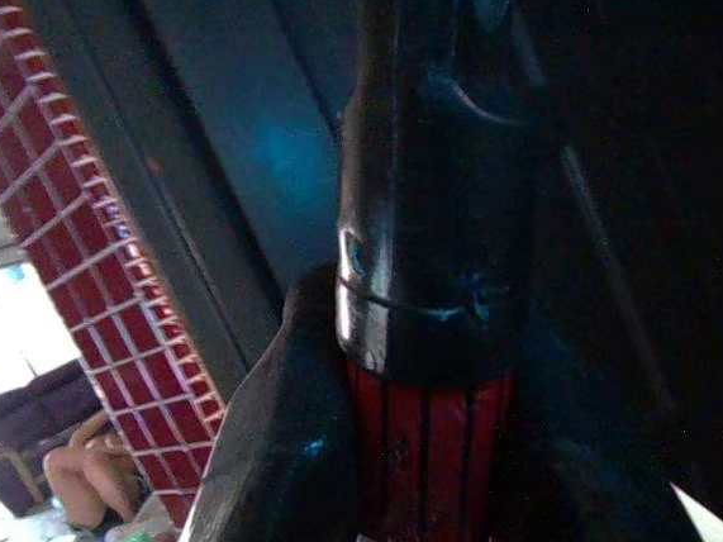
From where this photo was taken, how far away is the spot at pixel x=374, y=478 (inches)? 2.6in
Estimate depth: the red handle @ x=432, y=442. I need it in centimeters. 6.0cm
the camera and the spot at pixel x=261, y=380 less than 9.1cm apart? yes
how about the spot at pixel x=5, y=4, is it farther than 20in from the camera no
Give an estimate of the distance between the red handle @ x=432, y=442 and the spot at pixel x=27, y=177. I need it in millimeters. 472mm
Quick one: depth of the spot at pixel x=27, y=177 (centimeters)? 42.5cm
